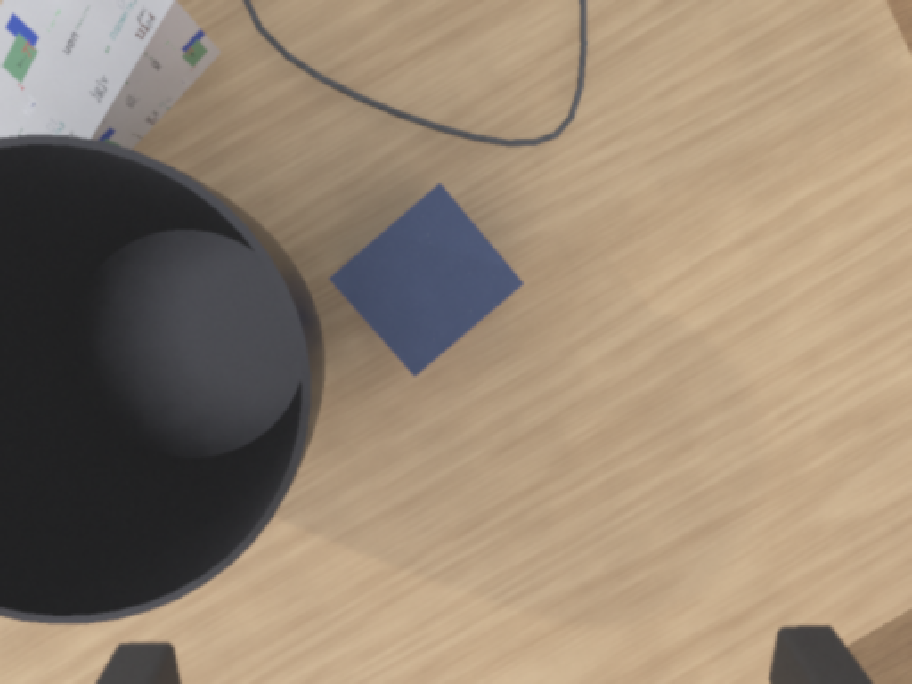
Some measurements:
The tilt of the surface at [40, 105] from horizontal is 22°.
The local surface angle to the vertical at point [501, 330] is 90°.
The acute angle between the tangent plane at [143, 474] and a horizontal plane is 74°.
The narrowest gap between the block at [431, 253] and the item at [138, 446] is 1.1 centimeters.
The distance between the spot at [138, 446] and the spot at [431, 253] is 20.6 centimeters.
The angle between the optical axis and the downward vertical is 7°.
